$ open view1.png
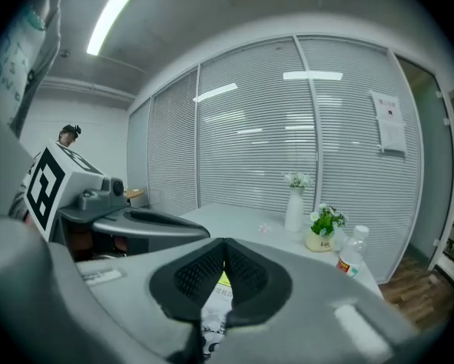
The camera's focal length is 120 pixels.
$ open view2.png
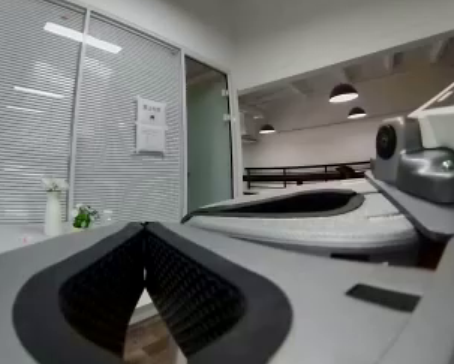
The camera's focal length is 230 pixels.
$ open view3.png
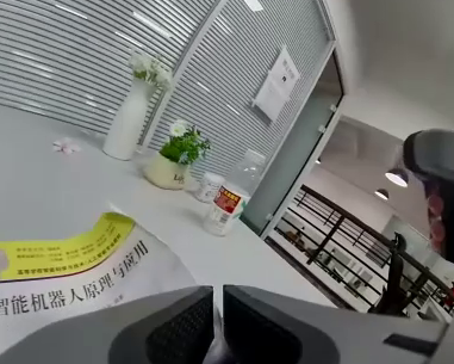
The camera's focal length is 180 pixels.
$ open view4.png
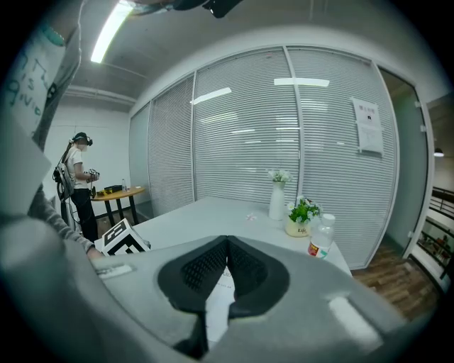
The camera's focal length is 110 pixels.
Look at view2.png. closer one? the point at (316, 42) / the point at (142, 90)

point at (142, 90)

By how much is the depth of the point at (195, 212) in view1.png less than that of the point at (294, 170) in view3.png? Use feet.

5.0

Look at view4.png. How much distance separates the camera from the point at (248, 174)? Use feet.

3.2

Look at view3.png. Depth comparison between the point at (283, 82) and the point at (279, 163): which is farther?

point at (279, 163)

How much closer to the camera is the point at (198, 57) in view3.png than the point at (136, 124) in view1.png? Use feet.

3.4

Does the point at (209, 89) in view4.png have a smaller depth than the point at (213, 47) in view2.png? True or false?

true

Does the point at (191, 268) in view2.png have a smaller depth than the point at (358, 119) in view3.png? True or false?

true

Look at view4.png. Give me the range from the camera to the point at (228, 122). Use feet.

3.2

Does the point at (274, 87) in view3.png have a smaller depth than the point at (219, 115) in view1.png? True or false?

false

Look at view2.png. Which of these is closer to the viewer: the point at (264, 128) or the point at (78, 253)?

point at (78, 253)

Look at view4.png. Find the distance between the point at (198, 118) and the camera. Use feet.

3.7

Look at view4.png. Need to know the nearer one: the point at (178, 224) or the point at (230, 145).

point at (178, 224)

